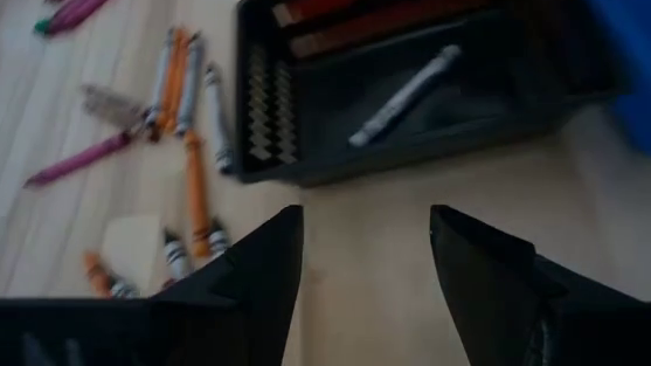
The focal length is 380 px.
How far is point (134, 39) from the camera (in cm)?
31.8
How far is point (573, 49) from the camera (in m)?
0.15
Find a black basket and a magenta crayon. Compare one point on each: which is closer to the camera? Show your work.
Black basket: pixel (327, 62), depth ≈ 24.0 cm
Magenta crayon: pixel (117, 143), depth ≈ 26.6 cm
Compare the depths: 24.0 < 26.6
Closer to the camera: black basket
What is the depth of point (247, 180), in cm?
16.2
